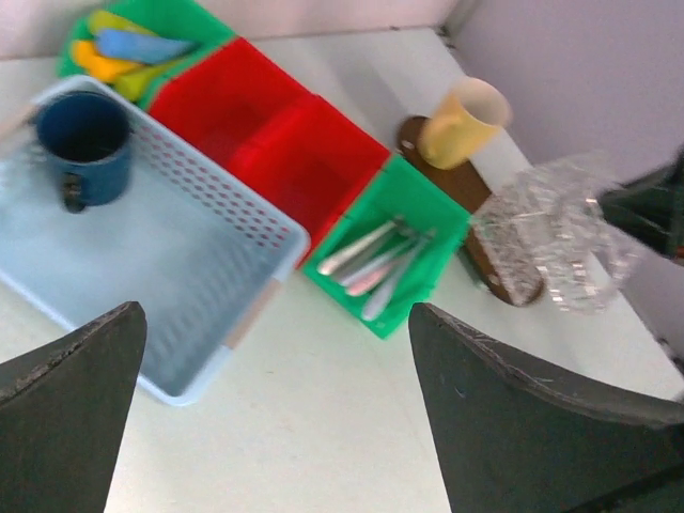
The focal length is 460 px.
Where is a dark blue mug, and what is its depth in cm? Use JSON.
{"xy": [80, 122], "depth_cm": 47.5}
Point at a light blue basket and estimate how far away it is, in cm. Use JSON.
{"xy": [185, 250], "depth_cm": 50.3}
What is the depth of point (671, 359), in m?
0.670
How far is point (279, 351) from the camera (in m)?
0.486
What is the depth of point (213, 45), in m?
0.554
